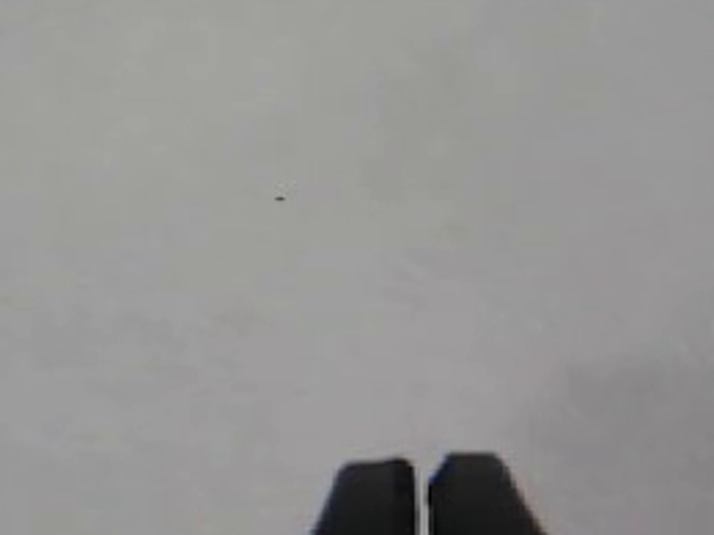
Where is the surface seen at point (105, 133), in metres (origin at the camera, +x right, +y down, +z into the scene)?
(-0.047, -0.025, 0.256)

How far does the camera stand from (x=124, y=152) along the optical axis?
253 mm

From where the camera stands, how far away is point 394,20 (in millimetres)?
267

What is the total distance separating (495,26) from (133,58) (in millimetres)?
72

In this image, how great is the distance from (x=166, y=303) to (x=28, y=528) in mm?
43

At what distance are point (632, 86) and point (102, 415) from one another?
113mm

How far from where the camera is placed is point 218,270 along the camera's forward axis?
23.6 centimetres

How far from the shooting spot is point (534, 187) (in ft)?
0.787

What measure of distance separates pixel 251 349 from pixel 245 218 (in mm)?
27

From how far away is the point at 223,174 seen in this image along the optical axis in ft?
0.814

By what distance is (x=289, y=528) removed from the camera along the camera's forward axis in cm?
20.8

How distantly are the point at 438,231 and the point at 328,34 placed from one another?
0.177 feet

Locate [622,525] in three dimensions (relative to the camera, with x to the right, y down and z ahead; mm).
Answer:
(39, 38, 203)

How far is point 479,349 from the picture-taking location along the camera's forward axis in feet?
0.728

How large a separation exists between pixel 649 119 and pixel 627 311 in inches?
1.67

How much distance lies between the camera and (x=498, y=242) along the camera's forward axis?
0.767 feet

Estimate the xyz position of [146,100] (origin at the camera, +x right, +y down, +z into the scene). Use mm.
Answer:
(-40, -32, 261)

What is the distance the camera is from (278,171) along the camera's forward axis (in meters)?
0.247
